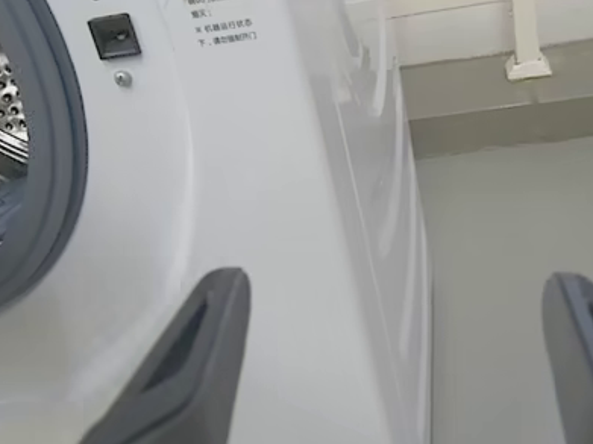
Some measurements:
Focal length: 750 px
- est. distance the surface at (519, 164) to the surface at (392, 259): 61.2 centimetres.
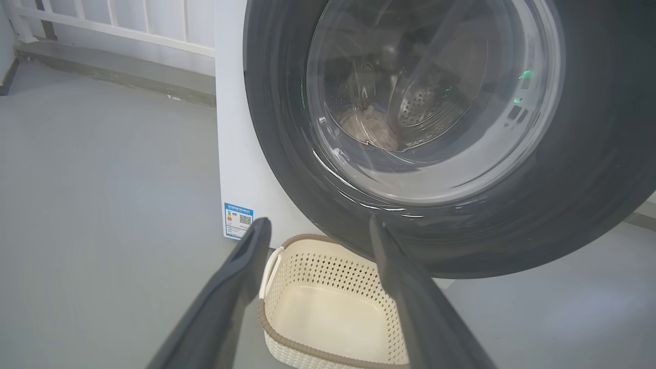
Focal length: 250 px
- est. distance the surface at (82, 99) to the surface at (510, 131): 127.9 centimetres.
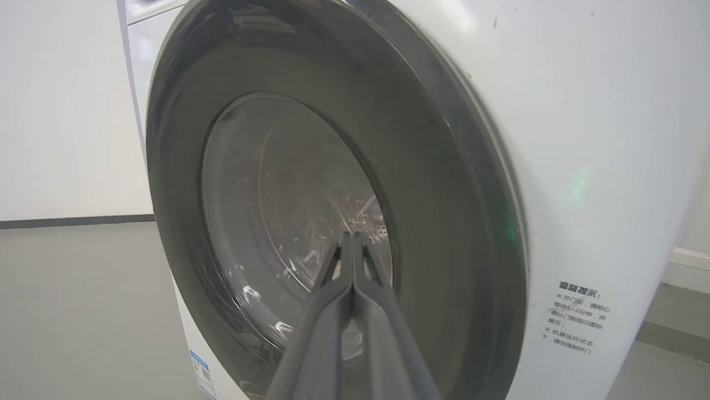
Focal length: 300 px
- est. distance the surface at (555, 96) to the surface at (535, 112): 1.1 centimetres.
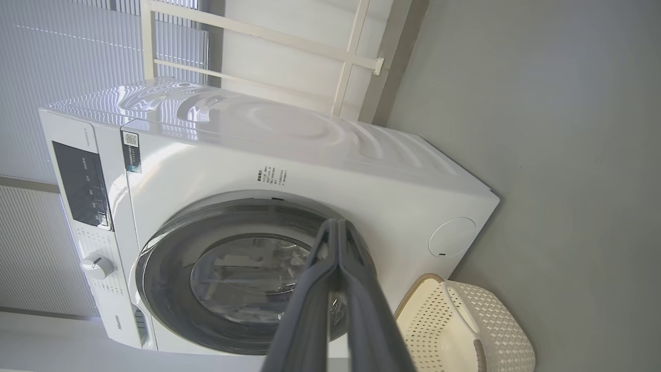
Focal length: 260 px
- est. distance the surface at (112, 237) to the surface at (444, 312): 71.1 centimetres.
